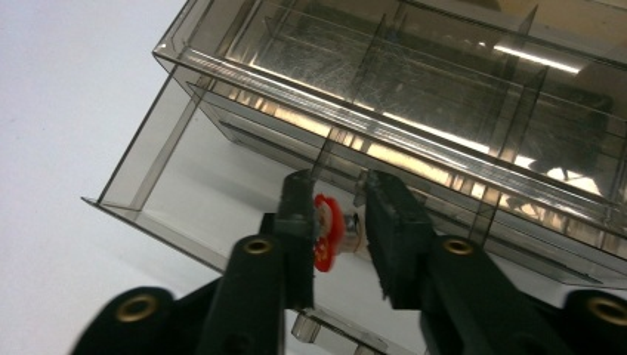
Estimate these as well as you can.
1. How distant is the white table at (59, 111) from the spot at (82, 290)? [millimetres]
142
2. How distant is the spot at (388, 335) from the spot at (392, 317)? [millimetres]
11
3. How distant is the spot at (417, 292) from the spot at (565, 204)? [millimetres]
74
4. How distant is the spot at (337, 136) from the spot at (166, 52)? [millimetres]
81
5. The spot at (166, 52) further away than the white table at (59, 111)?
no
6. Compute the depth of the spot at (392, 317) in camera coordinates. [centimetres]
19.5
